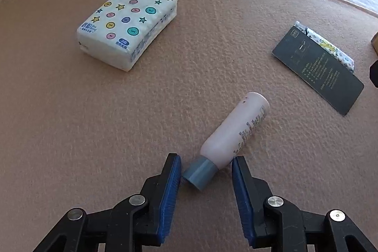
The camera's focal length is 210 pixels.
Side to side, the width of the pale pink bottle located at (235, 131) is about 2 centimetres.
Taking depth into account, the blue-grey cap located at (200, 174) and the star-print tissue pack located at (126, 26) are 11 centimetres apart.
